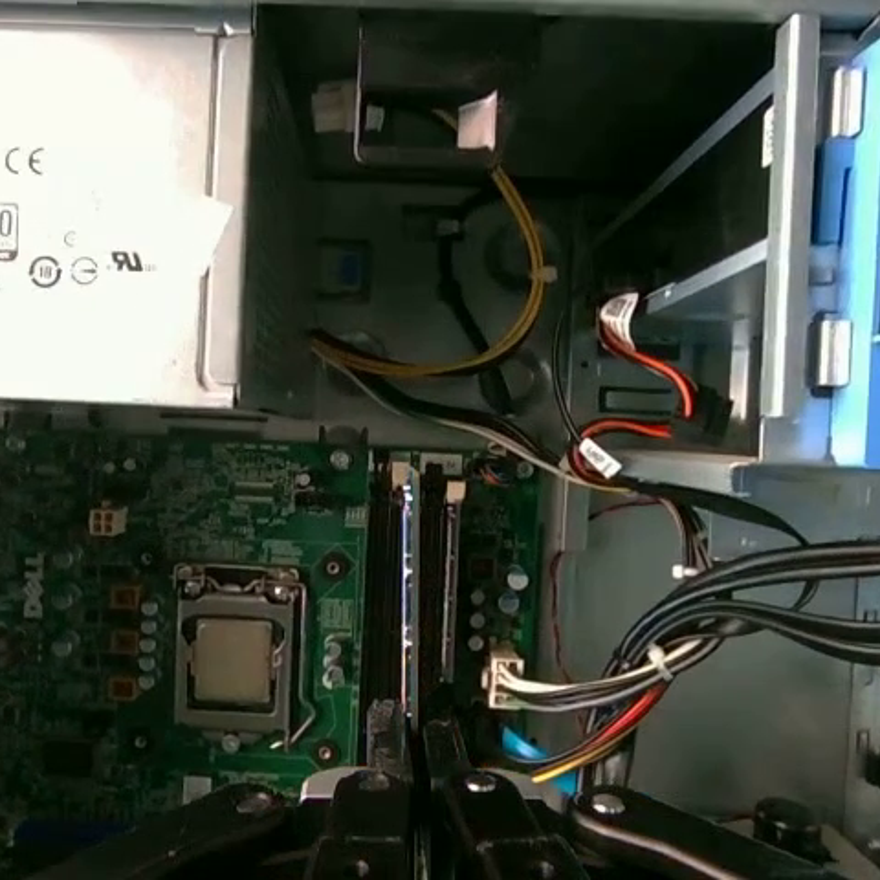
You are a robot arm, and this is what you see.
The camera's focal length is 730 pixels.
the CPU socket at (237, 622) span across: 4.9 cm
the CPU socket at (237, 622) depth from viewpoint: 28.6 cm
